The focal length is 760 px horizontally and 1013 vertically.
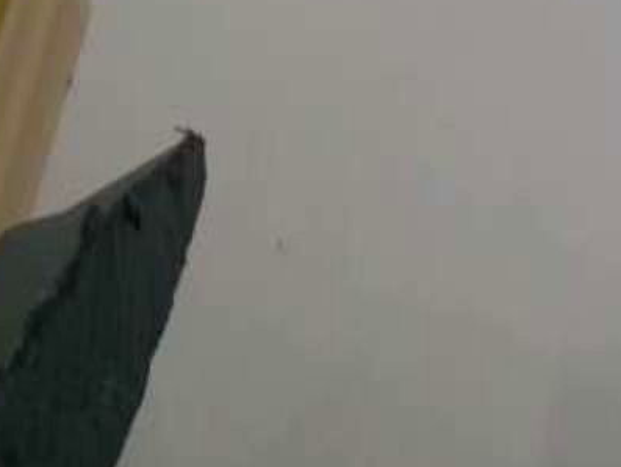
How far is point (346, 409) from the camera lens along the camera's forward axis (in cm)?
113.8

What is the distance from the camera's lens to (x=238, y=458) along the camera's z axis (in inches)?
43.89

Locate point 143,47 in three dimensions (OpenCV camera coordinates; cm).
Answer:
(-22.2, -19.1, 108.2)

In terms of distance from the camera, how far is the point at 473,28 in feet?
3.802

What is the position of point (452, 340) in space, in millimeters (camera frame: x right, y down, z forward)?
(220, 124, 1163)

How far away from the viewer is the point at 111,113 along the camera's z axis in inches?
42.51

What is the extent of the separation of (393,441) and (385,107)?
37.5 centimetres

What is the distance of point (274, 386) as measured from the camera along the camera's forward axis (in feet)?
3.679

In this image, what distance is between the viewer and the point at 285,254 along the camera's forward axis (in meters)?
1.119

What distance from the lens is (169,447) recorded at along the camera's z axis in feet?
3.612

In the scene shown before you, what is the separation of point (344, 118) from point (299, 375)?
0.940ft

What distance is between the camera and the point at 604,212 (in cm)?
120.3

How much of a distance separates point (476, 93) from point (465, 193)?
0.120 m

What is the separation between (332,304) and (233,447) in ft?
0.655

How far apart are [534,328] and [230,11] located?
23.20 inches

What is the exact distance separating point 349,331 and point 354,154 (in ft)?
0.641

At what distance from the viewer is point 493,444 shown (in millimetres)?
1178

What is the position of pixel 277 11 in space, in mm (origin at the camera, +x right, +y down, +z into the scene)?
(-45, -240, 1109)
